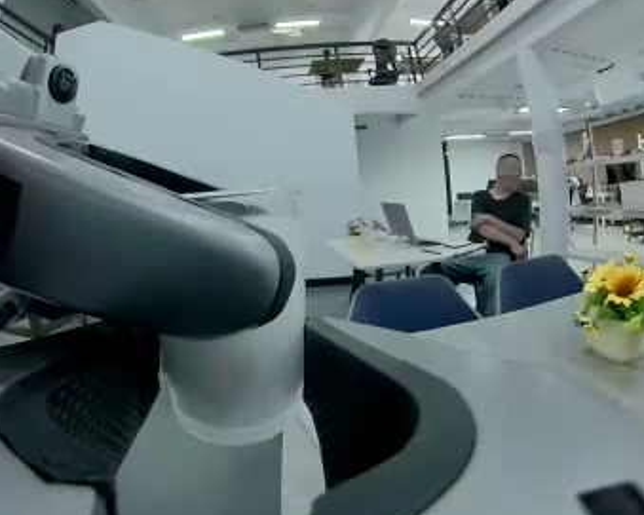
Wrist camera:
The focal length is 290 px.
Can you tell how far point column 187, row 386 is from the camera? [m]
0.09 m
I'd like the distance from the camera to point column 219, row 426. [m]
0.09 m
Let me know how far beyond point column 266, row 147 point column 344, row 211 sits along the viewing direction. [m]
0.51 m
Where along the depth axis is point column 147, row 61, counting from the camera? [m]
2.21 m
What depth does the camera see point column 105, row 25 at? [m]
1.99 m
